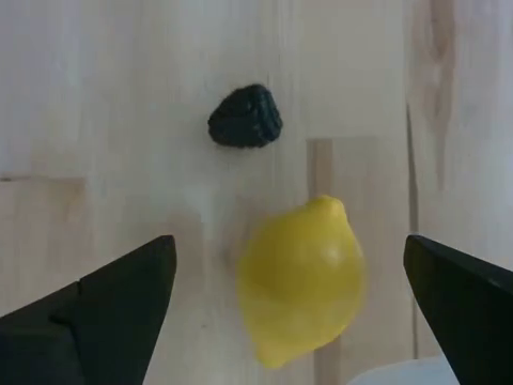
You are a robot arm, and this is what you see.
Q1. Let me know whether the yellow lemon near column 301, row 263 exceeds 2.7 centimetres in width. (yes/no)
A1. yes

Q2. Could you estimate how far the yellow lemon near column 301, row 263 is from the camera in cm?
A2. approximately 10.7 centimetres

